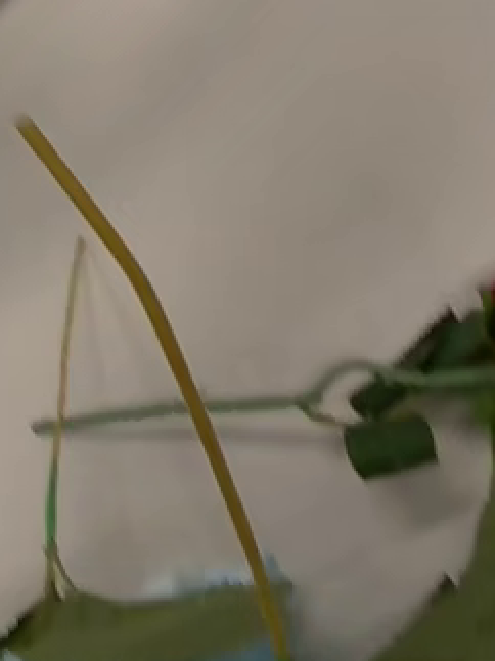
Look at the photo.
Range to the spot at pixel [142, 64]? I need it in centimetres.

The depth is 45.6 centimetres.

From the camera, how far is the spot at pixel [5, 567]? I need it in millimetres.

It's about 412 millimetres away.

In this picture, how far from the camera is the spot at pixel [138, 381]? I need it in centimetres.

Maybe 40.1 centimetres.

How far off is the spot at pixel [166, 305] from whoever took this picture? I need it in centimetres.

40.4 centimetres, roughly.

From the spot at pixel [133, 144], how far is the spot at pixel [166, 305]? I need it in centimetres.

About 10.0 centimetres, straight-line.

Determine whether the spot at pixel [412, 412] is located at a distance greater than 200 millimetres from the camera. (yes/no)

Yes.

